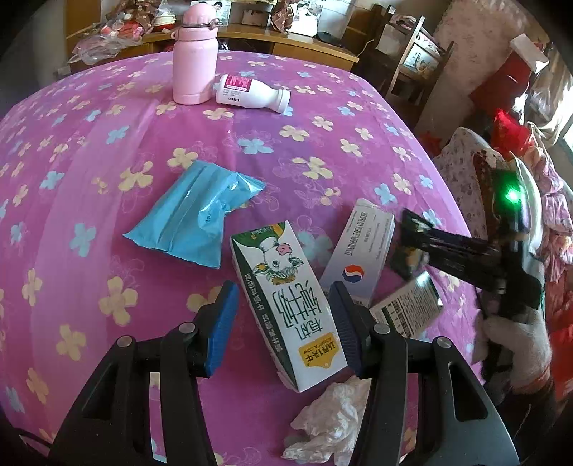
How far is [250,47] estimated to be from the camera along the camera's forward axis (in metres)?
0.999

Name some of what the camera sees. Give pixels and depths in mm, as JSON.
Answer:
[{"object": "green-edged box", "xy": [408, 308], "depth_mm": 170}, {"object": "white box", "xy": [362, 258], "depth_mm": 188}, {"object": "pink flask", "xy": [195, 57], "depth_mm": 214}, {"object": "crumpled tissue", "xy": [330, 419], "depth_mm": 114}, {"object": "white bottle", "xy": [251, 93], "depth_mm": 270}, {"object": "blue packet", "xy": [193, 222], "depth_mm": 160}]

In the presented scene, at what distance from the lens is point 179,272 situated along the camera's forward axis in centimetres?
16.6

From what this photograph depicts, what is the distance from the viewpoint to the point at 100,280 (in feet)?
0.460

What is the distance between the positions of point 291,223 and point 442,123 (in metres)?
1.719

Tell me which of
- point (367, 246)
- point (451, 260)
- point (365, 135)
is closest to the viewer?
point (451, 260)

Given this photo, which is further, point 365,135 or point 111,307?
point 365,135

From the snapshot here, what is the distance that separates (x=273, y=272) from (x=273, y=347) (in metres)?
0.051

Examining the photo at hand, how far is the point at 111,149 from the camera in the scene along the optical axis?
207 millimetres

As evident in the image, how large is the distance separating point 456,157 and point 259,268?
3.477ft

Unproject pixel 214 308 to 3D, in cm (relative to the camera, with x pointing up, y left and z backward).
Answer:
(-3.3, 3.1, -9.1)

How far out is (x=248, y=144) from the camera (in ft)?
0.850

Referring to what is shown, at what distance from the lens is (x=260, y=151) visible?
0.847 ft

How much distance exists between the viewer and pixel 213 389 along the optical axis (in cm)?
12.9

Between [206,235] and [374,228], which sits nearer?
[206,235]

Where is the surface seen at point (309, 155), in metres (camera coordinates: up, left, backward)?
(0.103, -0.034, -0.276)

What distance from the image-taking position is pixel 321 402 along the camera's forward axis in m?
0.127

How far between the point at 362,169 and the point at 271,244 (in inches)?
8.14
